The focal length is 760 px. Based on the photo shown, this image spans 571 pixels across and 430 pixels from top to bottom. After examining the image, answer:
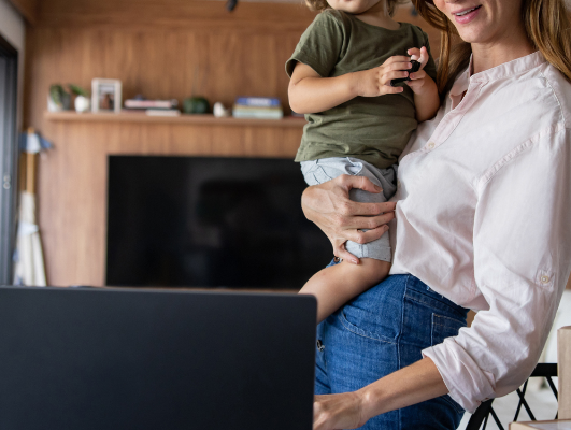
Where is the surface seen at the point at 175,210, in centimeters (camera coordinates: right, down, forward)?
(-71, -3, 493)

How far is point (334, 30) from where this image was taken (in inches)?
59.8

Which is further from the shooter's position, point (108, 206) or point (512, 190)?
point (108, 206)

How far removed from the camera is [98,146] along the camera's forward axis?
501cm

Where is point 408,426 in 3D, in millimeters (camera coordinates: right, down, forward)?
(176, 302, 1113)

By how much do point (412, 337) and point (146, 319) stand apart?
552 mm

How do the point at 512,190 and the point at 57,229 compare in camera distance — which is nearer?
the point at 512,190

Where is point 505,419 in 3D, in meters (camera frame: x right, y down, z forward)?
(0.89, 0.82, 3.13)

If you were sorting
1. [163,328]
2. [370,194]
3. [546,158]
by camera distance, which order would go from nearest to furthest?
[163,328]
[546,158]
[370,194]

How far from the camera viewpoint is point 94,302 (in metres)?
0.70

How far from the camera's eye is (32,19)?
490 cm

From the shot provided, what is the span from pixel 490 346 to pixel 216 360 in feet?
1.41

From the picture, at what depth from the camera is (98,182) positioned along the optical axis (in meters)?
5.01

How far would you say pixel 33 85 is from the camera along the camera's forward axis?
16.4ft

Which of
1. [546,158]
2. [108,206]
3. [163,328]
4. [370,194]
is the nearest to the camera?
[163,328]

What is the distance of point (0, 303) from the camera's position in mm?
706

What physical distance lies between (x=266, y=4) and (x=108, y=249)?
1.94 m

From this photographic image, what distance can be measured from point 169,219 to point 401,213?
12.7 feet

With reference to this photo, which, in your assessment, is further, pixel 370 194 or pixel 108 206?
pixel 108 206

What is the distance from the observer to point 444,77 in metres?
1.40

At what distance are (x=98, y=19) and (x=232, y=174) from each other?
1.38 metres

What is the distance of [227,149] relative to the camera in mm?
5066

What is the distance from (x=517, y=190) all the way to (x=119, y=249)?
4.15 meters
